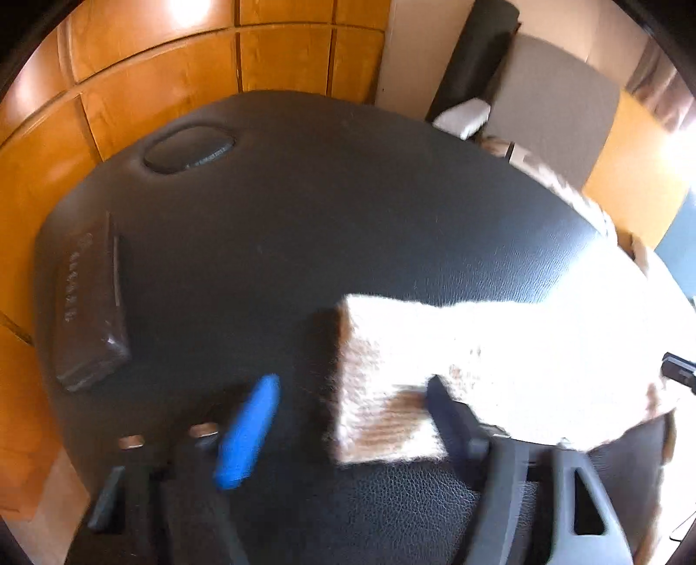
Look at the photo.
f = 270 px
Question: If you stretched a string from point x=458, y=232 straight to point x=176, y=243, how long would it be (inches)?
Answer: Roughly 8.8 inches

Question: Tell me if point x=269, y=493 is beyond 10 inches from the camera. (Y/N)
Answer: N

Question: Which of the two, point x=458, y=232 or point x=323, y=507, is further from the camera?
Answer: Point x=458, y=232

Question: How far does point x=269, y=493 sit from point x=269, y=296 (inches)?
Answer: Roughly 4.3 inches

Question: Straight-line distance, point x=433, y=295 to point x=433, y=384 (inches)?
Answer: Roughly 2.8 inches

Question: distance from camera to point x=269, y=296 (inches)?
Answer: Roughly 6.1 inches

